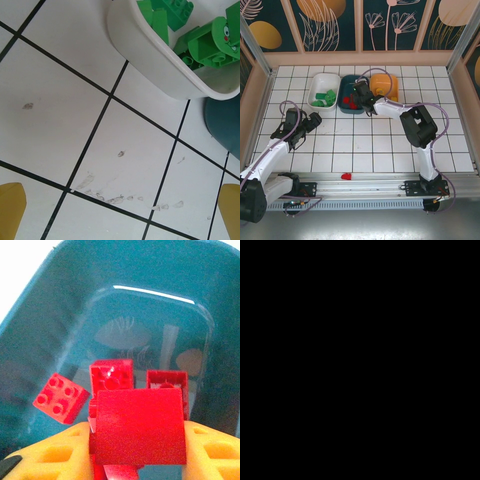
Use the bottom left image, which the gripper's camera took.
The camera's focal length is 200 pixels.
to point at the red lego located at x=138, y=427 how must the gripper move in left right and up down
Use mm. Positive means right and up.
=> 1, 12
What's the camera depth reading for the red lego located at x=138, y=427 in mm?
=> 80
